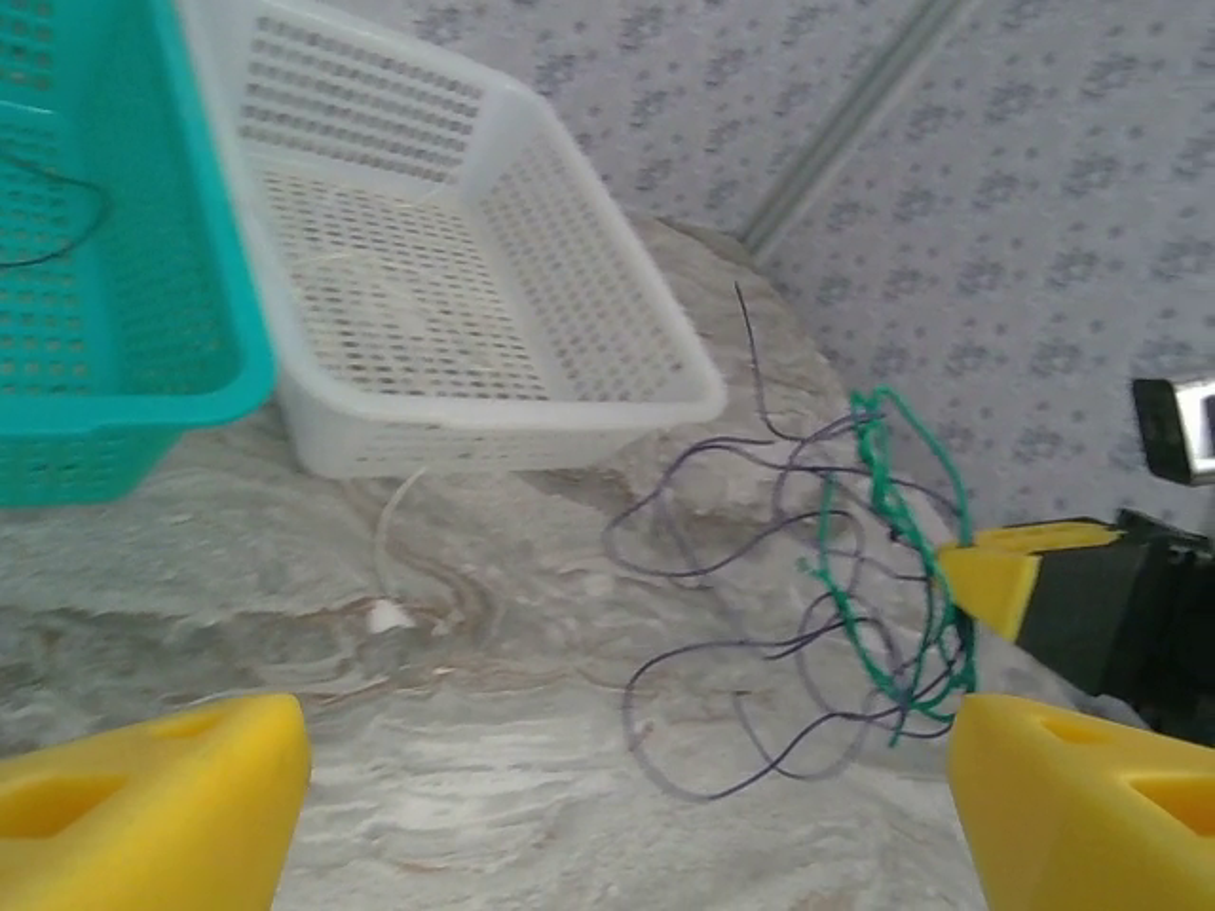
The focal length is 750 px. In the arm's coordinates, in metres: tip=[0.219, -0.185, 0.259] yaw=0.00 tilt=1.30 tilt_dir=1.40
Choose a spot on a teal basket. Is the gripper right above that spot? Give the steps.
Teal basket: at (133, 336)
Going straight down, the gripper lands: below the picture
Gap right in the picture ≈ -0.144 m
Gap up in the picture ≈ 0.251 m
Picture right, in the arm's axes = (cos(yaw), sin(yaw)) = (cos(0.00), sin(0.00)) = (1.000, 0.000)
Picture up, in the arm's axes = (-sin(yaw), cos(yaw)) = (0.000, 1.000)
Move = gap right × picture right + gap up × picture up = -0.144 × (1.000, 0.000) + 0.251 × (0.000, 1.000) = (-0.144, 0.251) m
New position = tip + move = (0.219, -0.185) + (-0.144, 0.251) = (0.075, 0.066) m
Length of the move = √((-0.144)² + 0.251²) = 0.289 m
Lined up (within 0.02 m)? 0.289 ≥ 0.02, so no
